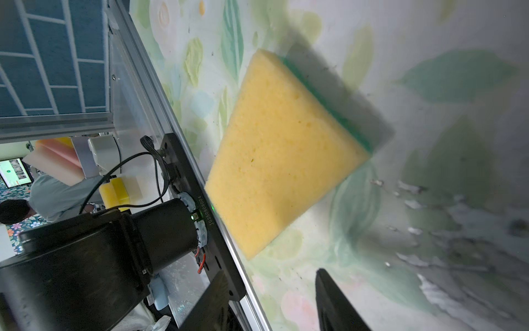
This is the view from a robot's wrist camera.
[INFO] wrist frame vert delta from the gripper's centerline to the pale yellow sponge near (x=289, y=153) (millimeters): up 54
[INFO] lateral correction for the pale yellow sponge near (x=289, y=153): right
